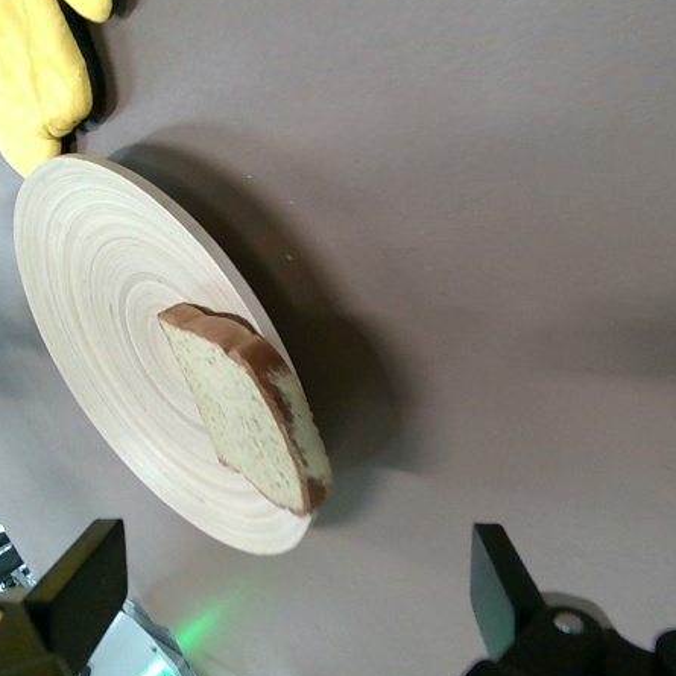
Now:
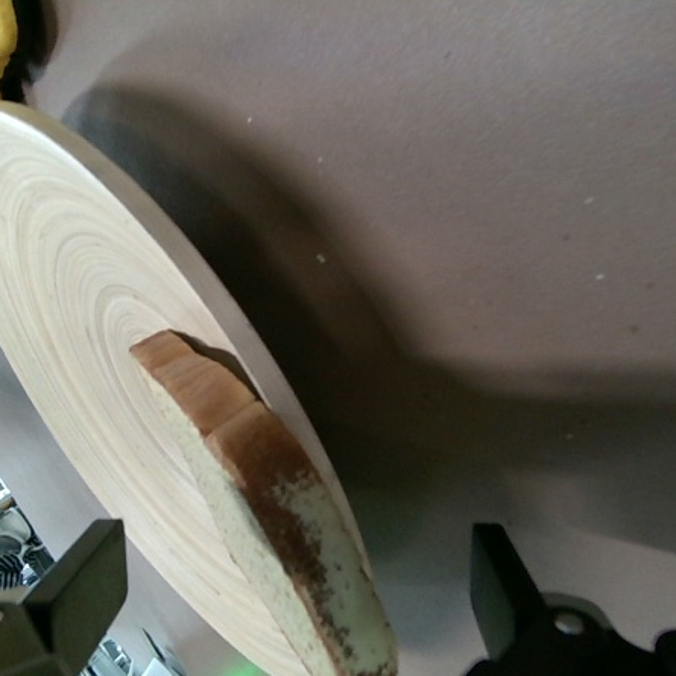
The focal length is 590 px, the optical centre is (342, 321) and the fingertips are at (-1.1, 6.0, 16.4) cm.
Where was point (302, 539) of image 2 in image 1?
[282, 400]
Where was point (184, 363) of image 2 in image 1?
[202, 320]
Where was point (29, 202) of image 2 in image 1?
[85, 216]
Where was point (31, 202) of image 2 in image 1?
[87, 216]
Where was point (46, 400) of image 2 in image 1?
[67, 362]
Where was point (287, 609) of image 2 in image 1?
[269, 455]
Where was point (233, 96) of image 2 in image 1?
[239, 161]
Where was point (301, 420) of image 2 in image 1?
[279, 343]
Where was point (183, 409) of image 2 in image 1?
[210, 341]
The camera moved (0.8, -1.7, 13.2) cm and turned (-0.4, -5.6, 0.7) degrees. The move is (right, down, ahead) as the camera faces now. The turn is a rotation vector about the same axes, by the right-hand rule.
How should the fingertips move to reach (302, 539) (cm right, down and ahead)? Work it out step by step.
Match in image 1: (282, 400)
Lens distortion: small
With the camera's turn undone = (282, 400) rotated by (0.4, 5.6, -0.7) degrees = (341, 396)
Parallax in y = 396 − 539 = -143 px
Pixels from centre = 396 − 321 = 75 px
Depth = (focal length × move down − pixels from centre × move ahead) / parallax = (590 × (-1.7) − 75 × 13.2) / (-143) = (-1003 − 990) / (-143) = -1993 / (-143) = 13.9 cm
Right of the camera = (x − centre x) × depth / focal length = (302 − 342) × 13.9 / 590 = -0.9 cm
Down from the camera = (y − centre y) × depth / focal length = (539 − 321) × 13.9 / 590 = 5.1 cm
From the fingertips = (right, down, depth) − fingertips = (-0.9, 5.1, 13.9) − (-1.1, 6.0, 16.4) = (0.2, -0.9, -2.5) cm
Between the fingers? maybe
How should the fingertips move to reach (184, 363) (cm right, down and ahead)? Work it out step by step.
Match in image 1: (202, 320)
Lens distortion: small
With the camera's turn undone = (202, 320) rotated by (0.4, 5.6, -0.7) degrees = (262, 317)
Parallax in x = 262 − 184 = 78 px
Pixels from centre = 262 − 342 = -80 px
Depth = (focal length × move right − pixels from centre × move ahead) / parallax = (590 × 0.8 − (-80) × 13.2) / 78 = (472 − (-1056)) / 78 = 1528 / 78 = 19.6 cm
Right of the camera = (x − centre x) × depth / focal length = (184 − 342) × 19.6 / 590 = -5.2 cm
Down from the camera = (y − centre y) × depth / focal length = (363 − 321) × 19.6 / 590 = 1.4 cm
From the fingertips = (right, down, depth) − fingertips = (-5.2, 1.4, 19.6) − (-1.1, 6.0, 16.4) = (-4.1, -4.6, 3.2) cm
Between the fingers? no
